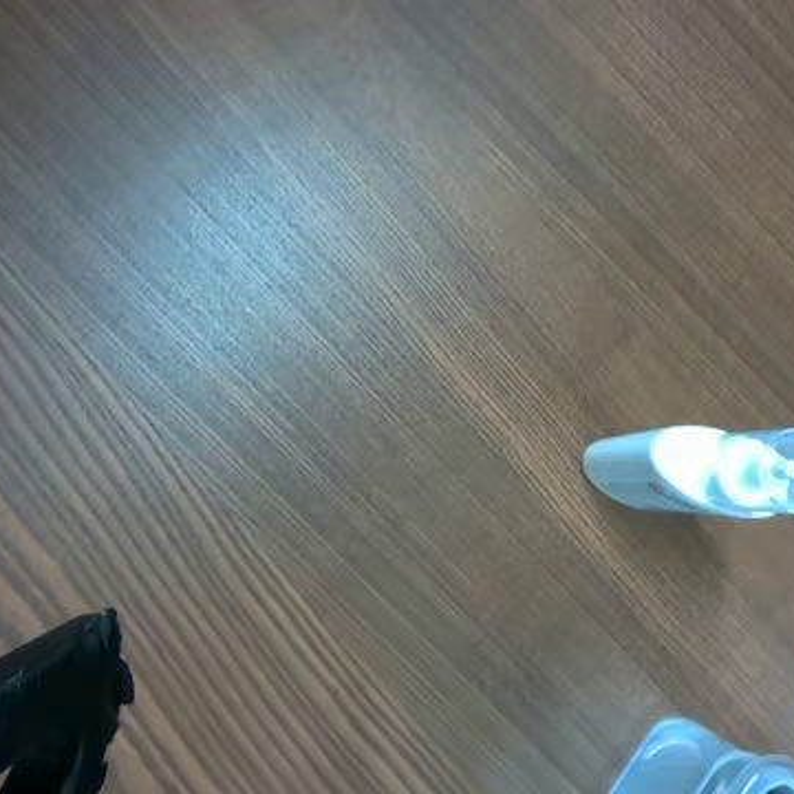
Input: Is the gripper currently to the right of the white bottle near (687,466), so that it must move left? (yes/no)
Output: no
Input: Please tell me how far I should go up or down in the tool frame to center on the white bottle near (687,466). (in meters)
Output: 0.076 meters down
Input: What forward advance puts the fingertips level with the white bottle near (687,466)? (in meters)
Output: 0.172 meters
